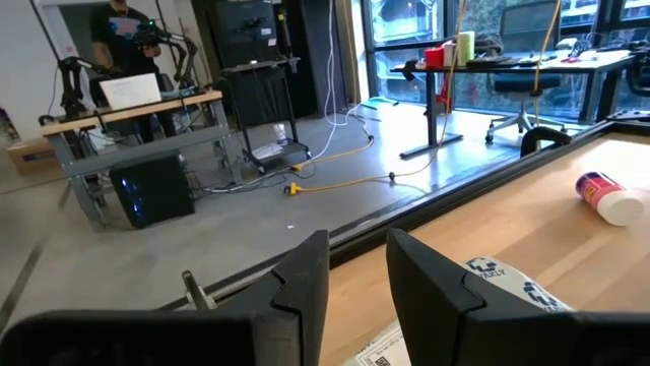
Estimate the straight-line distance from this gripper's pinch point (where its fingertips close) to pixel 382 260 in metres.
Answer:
0.30

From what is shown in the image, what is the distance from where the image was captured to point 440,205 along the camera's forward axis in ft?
1.57

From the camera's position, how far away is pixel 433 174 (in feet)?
9.20

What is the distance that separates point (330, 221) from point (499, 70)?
147.6 cm

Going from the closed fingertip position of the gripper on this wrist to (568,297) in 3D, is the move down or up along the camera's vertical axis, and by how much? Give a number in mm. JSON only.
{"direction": "down", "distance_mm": 86}

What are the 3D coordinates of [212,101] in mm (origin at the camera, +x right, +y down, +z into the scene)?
(-1004, -739, 2847)

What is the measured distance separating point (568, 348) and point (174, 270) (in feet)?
7.26

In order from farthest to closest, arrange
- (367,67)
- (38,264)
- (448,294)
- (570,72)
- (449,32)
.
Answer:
(367,67), (449,32), (38,264), (570,72), (448,294)

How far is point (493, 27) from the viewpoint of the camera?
3.30m

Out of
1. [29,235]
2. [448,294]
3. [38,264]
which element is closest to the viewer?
[448,294]

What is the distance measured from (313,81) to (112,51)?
2.61 meters

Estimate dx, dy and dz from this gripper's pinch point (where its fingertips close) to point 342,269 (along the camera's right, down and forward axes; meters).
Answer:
(0.007, 0.080, 0.280)

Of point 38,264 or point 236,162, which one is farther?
point 236,162

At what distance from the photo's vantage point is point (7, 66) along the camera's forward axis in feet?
12.08

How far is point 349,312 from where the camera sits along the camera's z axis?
330 millimetres

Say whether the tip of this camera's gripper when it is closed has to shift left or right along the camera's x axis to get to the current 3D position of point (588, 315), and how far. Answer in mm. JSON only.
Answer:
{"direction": "right", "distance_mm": 18}

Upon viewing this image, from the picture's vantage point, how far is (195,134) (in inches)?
111.82

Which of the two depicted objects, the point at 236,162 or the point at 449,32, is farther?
the point at 449,32

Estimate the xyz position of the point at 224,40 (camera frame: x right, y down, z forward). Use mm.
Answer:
(-971, -1373, 3069)

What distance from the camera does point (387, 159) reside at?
323.6 centimetres

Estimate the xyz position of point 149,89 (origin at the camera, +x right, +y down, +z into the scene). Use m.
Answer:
(-1.374, -0.740, 2.507)

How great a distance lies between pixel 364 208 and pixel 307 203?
0.48 m

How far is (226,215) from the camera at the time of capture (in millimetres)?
2590

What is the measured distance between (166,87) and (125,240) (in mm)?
1296

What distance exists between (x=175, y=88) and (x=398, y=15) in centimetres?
325.5

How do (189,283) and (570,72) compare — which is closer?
(189,283)

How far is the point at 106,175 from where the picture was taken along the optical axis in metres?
2.85
